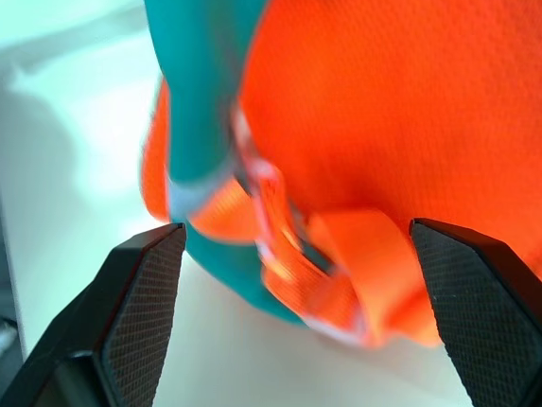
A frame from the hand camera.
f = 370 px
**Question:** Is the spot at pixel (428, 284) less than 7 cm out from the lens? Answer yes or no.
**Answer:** No.

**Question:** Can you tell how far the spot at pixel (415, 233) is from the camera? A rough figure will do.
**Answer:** Approximately 10 cm.

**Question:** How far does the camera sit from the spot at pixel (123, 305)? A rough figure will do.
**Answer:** Approximately 6 cm.

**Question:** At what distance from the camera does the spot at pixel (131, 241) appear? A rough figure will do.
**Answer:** Approximately 8 cm.

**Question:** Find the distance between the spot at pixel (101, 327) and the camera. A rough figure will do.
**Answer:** Approximately 6 cm.

